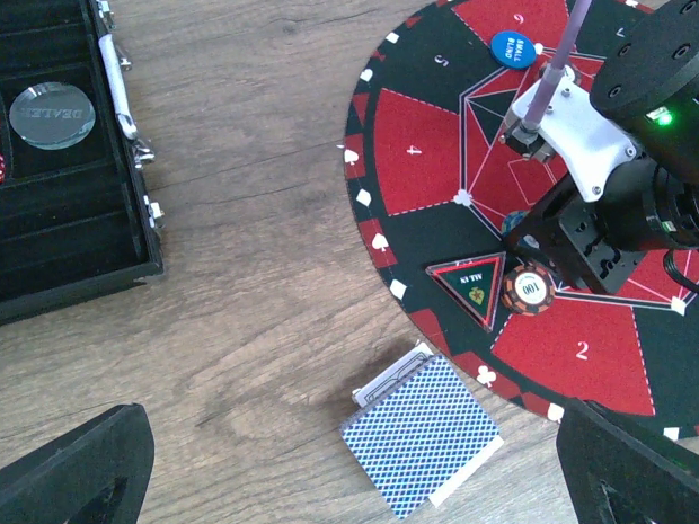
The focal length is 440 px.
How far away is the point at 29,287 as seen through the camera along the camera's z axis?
31.7 centimetres

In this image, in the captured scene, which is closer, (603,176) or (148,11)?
(603,176)

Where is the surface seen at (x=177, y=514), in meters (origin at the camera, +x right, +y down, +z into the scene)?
(-0.112, 0.164, 0.283)

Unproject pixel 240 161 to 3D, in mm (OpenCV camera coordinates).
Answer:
(-93, -86, 380)

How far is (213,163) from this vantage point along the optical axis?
377 millimetres

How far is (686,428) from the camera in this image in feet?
1.107

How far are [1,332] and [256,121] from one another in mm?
255

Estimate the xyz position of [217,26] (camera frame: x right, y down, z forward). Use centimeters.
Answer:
(-12.9, -23.0, 43.1)

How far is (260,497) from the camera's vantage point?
0.957ft

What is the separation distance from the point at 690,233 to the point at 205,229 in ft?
1.053

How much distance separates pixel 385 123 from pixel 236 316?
219mm

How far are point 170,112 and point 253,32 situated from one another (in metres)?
0.120

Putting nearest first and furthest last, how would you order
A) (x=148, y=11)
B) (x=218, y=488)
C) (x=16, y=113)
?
(x=218, y=488)
(x=16, y=113)
(x=148, y=11)

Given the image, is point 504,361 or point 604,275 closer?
point 604,275

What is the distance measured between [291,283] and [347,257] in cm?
5.0

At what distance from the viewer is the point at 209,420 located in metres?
0.305

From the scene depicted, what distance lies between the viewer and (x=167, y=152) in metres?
0.376

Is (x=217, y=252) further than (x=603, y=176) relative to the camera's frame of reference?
Yes

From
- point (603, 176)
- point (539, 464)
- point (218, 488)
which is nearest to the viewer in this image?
point (603, 176)

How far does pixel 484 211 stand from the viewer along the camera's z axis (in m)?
0.386

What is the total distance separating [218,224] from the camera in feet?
1.173

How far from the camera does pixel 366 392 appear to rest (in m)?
0.315

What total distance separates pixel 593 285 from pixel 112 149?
0.373m
